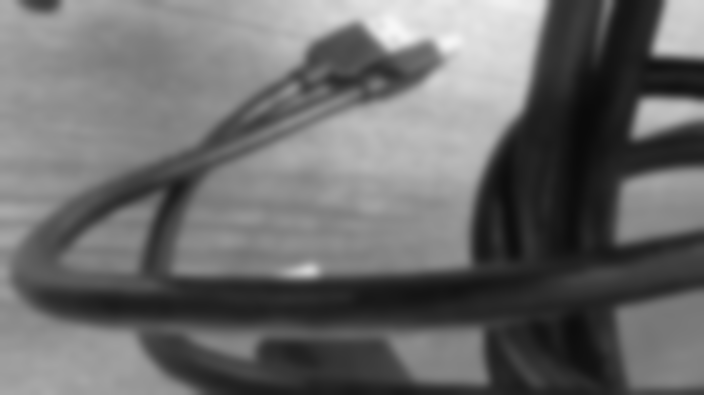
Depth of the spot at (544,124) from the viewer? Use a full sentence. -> As far as I can tell, the spot at (544,124) is 88mm from the camera.
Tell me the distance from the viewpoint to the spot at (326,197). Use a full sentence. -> The range from the camera to the spot at (326,197) is 304mm.
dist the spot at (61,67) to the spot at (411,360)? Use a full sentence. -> Measured point to point, the spot at (61,67) and the spot at (411,360) are 233mm apart.
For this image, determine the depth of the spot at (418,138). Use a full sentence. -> The range from the camera to the spot at (418,138) is 326mm.
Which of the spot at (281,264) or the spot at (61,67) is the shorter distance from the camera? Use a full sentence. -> In the comparison between the spot at (281,264) and the spot at (61,67), the closer to the camera is the spot at (61,67).
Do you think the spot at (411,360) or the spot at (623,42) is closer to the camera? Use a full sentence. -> Between the spot at (411,360) and the spot at (623,42), the one closer to the camera is the spot at (623,42).
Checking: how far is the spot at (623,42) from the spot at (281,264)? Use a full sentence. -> The distance separating the spot at (623,42) and the spot at (281,264) is roughly 228mm.
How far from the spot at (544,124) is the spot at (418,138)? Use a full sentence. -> The spot at (418,138) and the spot at (544,124) are 238mm apart.
